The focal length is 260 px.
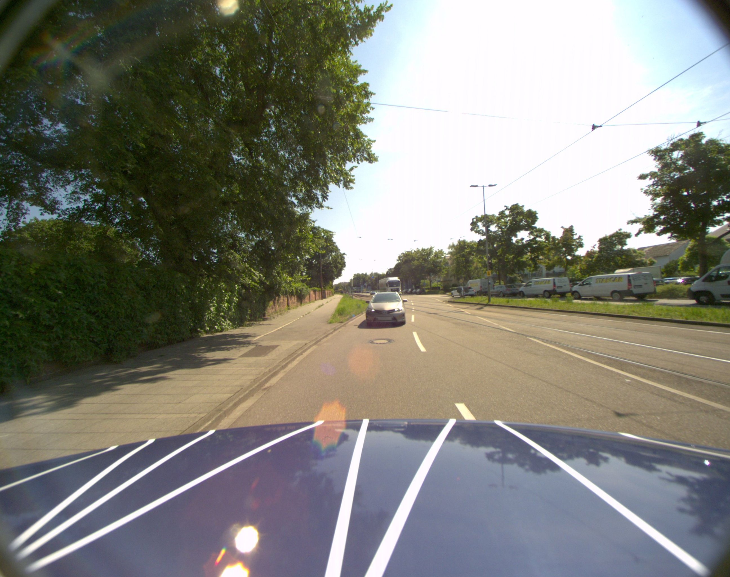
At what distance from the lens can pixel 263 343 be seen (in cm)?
797

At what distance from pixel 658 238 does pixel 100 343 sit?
2803cm

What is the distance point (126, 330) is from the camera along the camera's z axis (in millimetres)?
6182

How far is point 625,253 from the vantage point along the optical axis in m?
42.4

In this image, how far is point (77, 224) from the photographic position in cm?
1304

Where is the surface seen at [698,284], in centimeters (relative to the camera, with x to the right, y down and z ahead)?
(1767, -35, 1363)

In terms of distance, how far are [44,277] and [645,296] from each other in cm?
2748

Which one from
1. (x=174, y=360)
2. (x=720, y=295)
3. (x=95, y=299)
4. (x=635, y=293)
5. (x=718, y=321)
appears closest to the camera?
(x=95, y=299)

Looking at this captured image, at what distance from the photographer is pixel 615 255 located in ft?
141

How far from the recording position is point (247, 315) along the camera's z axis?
12906 mm

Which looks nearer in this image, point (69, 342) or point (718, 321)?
point (69, 342)

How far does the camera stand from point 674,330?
7992 millimetres

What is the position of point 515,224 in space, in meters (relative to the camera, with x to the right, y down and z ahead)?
(18.55, -8.25, 31.94)

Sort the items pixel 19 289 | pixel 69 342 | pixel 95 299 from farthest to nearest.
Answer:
1. pixel 95 299
2. pixel 69 342
3. pixel 19 289

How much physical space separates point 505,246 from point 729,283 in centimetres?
2643

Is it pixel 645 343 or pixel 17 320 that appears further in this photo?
pixel 645 343

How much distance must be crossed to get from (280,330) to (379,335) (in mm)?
4437

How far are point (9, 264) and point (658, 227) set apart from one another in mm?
27566

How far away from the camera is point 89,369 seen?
5177 millimetres

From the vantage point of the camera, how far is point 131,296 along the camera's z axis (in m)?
6.21

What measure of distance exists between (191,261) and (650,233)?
27.6 metres

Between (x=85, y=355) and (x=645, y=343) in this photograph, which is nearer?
(x=85, y=355)

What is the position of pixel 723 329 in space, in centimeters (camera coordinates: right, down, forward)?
(1014, 109, 729)
